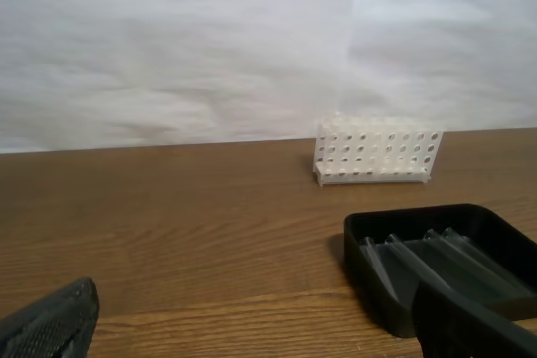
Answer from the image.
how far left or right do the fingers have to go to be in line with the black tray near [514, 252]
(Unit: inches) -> right by 10.7
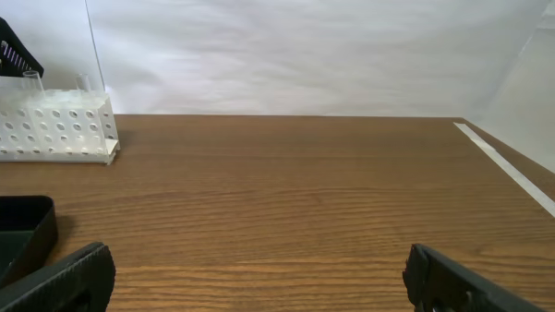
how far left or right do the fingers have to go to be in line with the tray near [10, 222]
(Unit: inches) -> left by 10.8
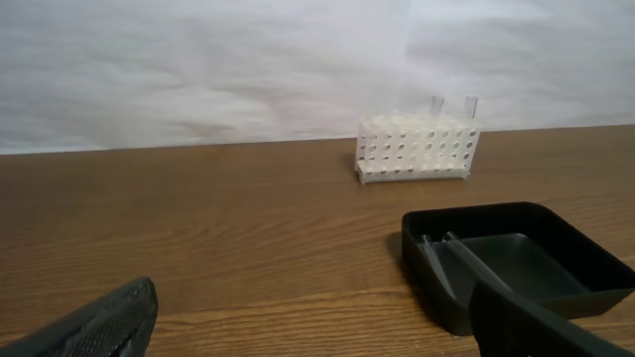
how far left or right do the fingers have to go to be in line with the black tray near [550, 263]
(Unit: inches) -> right by 10.2
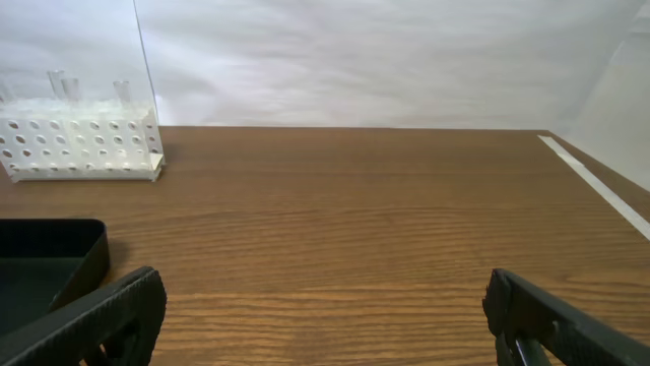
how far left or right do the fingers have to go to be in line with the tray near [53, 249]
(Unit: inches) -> left by 10.8
